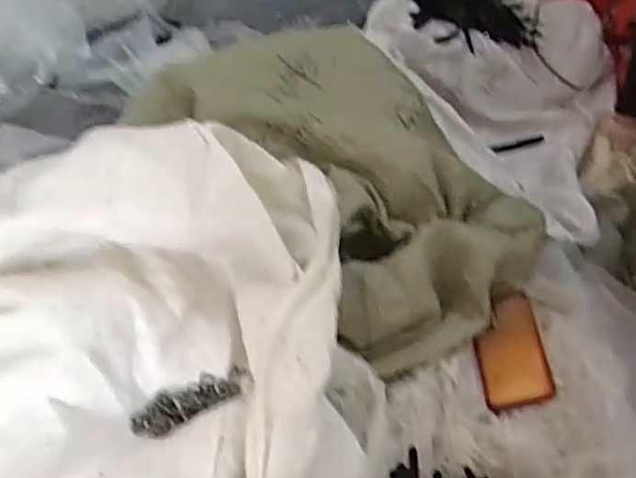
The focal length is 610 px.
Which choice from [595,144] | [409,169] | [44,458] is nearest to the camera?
[44,458]

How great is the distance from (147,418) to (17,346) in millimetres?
155

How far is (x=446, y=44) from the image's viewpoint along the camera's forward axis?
1.187m

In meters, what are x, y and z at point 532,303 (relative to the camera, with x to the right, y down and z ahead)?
(0.272, 0.082, 0.771)

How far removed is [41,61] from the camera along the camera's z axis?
41.47 inches

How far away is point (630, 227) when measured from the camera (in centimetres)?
98.6

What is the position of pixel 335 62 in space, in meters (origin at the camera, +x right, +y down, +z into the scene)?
(0.027, -0.264, 0.907)

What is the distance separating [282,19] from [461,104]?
1.334 feet

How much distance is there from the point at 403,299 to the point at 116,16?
957mm

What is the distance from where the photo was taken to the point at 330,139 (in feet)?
2.590

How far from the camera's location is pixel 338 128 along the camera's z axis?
2.622 ft

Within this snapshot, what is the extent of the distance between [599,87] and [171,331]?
1.013 meters

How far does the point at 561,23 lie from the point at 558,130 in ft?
0.818

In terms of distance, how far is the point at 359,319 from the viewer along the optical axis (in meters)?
0.723

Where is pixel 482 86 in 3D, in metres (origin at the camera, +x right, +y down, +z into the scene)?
(0.324, -0.300, 1.199)

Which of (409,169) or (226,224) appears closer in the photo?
(226,224)

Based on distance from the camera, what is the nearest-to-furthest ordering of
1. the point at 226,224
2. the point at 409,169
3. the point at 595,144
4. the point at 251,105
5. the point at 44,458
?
1. the point at 44,458
2. the point at 226,224
3. the point at 409,169
4. the point at 251,105
5. the point at 595,144

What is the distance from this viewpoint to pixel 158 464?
1.989ft

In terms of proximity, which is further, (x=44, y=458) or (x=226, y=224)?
(x=226, y=224)

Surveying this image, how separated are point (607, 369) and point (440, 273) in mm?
207

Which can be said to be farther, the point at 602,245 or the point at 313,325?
the point at 602,245

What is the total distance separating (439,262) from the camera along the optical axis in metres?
0.722

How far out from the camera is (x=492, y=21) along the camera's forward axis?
4.157 ft
